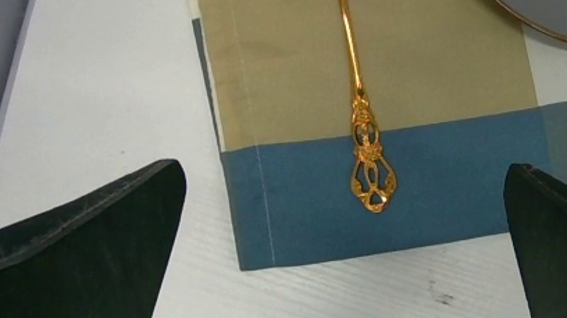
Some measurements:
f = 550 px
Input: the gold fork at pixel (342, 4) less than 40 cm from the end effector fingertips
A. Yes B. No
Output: A
